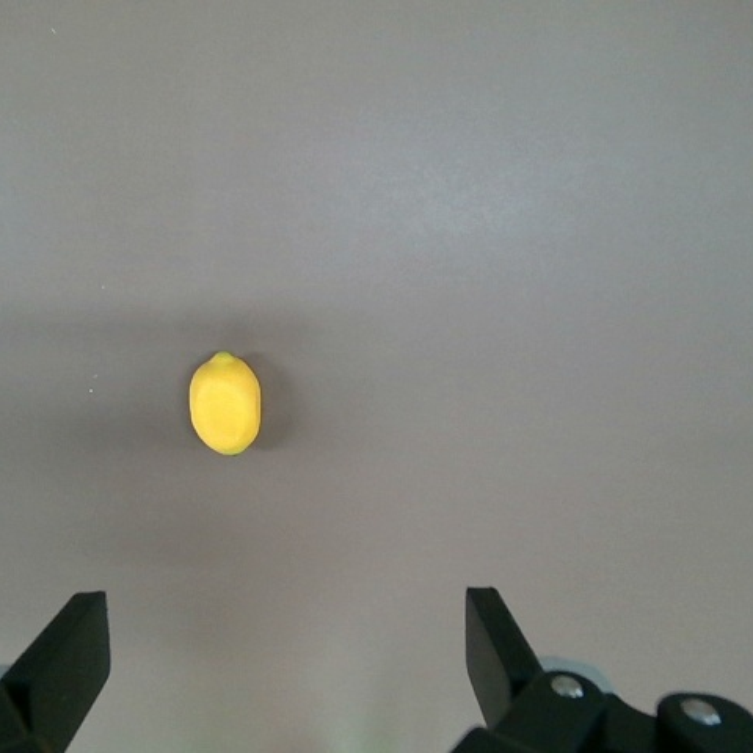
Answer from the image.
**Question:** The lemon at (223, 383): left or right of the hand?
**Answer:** Left, I think.

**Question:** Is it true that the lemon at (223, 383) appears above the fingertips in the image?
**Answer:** Yes.

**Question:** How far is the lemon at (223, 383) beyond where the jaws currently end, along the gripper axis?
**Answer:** Around 13.7 in to go.

